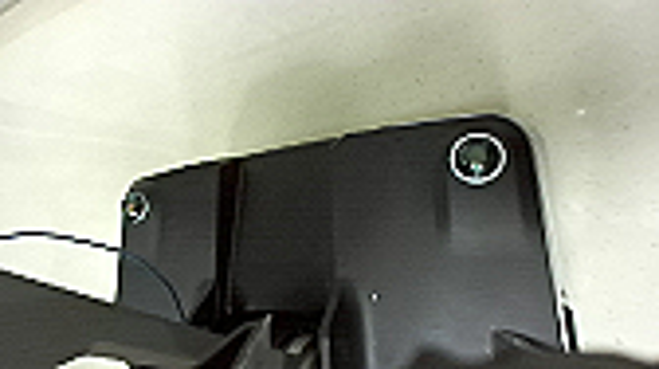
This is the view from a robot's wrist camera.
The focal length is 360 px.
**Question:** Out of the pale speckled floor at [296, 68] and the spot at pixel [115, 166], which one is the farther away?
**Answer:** spot at pixel [115, 166]

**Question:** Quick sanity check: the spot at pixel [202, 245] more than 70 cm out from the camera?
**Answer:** no

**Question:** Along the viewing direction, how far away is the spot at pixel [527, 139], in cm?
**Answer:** 35.6

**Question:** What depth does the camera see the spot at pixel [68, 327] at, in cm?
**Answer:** 22.1

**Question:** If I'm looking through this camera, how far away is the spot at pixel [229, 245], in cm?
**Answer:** 53.6

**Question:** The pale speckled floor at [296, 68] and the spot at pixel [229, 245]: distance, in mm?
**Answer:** 447

